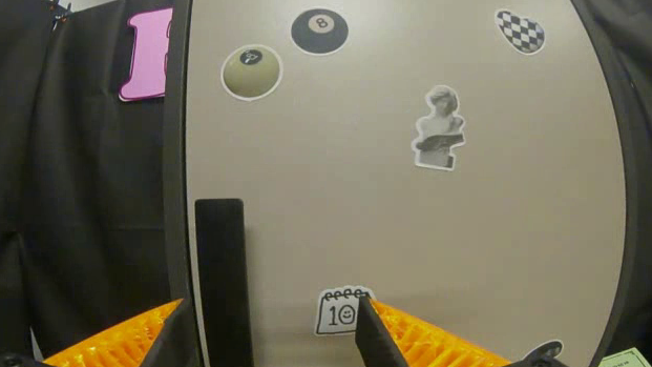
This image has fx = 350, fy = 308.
### How much distance separates the camera from point (254, 262)?
A. 379 mm
B. 137 mm
C. 228 mm
D. 632 mm
C. 228 mm

### Of point (82, 237) and point (260, 281), which one is farther from the camera?
A. point (260, 281)
B. point (82, 237)
B. point (82, 237)

### I'd like the distance from the camera to point (550, 42).
A. 130 mm
B. 218 mm
B. 218 mm

### Point (232, 109) is how far from the camera?
A. 481 mm
B. 234 mm
C. 114 mm
B. 234 mm

### At what distance from the camera does point (171, 209) appear?
A. 153 mm
B. 102 mm
C. 228 mm
D. 341 mm
C. 228 mm

